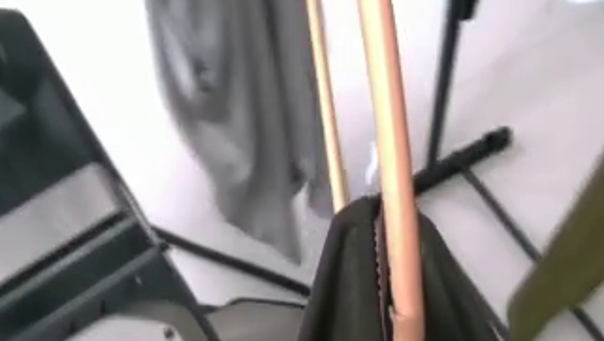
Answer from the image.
Q: Measure the straight-line distance from the surface at x=123, y=311 to the surface at x=597, y=16. Roughly is fine.
A: 5 feet
Q: From the camera, how far is the surface at x=597, y=16? Roughly is fine.
A: 5 feet
Q: From the camera, how far is the surface at x=104, y=87? Roughly is fine.
A: 5 feet
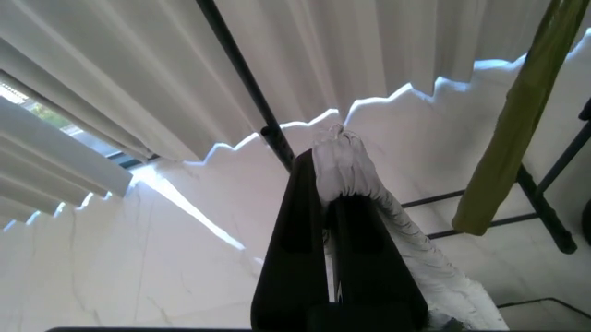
Q: Measure the straight-line distance from the surface at x=221, y=155 to the surface at x=94, y=111. Roughly is fine.
A: 2 feet
Q: From the camera, how far is the surface at x=290, y=47? Roughly is fine.
A: 4 feet
Q: From the camera, how far is the surface at x=94, y=111? Roughly is fine.
A: 4 feet
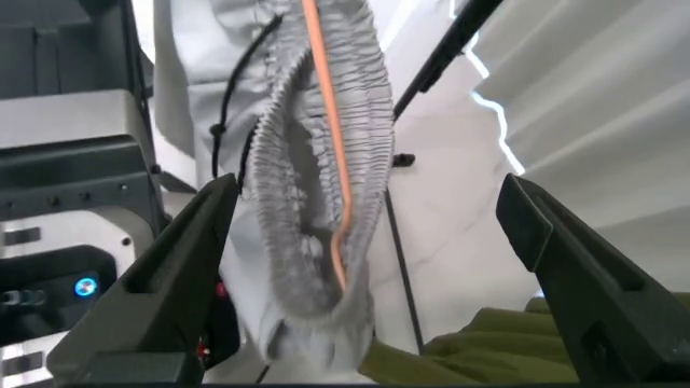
Q: Measure the straight-line distance from the surface at x=483, y=42 to the surface at x=679, y=278. Roughly is fine.
A: 3 feet
Q: From the camera, how far is the surface at x=679, y=278? Roughly is fine.
A: 3 feet
Q: From the camera, how far is the surface at x=483, y=42? Roughly is fine.
A: 5 feet
